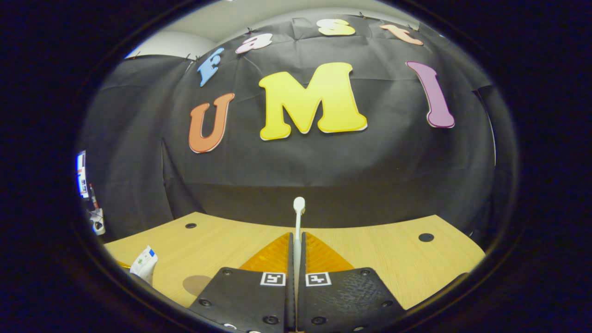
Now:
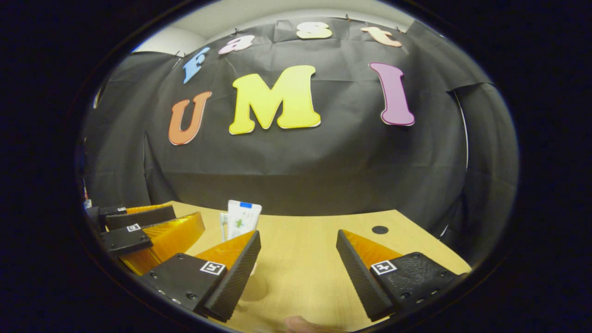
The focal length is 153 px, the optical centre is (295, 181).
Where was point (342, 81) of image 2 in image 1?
[381, 80]
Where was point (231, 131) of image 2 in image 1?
[263, 137]
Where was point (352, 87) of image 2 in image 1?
[394, 86]
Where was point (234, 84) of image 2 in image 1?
[261, 83]
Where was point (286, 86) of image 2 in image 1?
[322, 85]
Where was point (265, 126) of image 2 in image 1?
[304, 131]
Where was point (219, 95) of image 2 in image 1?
[243, 97]
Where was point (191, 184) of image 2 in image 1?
[218, 195]
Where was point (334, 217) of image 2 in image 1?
[378, 227]
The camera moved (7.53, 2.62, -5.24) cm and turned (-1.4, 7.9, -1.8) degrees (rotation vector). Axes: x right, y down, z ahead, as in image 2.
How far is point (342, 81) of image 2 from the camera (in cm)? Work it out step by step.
In image 1: (381, 80)
Lens distortion: too large to triangulate
Depth by eye ≈ 41.0 cm
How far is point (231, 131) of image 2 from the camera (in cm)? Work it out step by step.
In image 1: (263, 137)
Lens distortion: too large to triangulate
Depth by eye ≈ 50.3 cm
